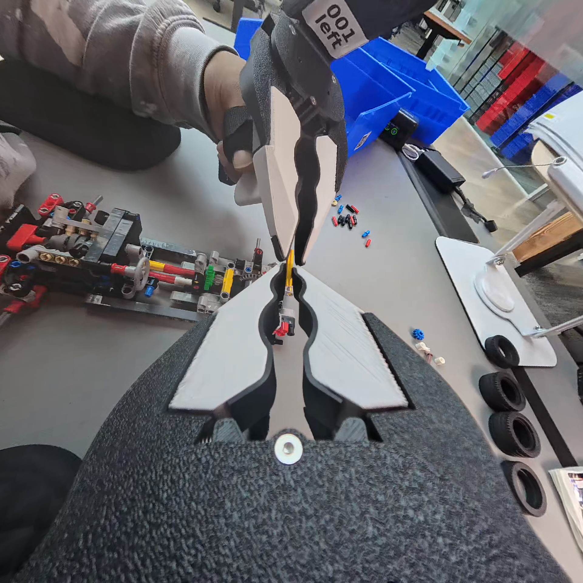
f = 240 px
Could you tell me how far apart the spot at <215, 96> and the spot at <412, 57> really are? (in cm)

My estimate is 76.1 centimetres.

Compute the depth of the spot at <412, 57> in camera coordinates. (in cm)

Its depth is about 65.7 centimetres.

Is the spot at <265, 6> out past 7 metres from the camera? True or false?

False

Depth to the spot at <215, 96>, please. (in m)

0.199 metres or so.

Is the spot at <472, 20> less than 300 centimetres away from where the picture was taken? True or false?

False

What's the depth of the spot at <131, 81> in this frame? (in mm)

Roughly 232 millimetres from the viewpoint.

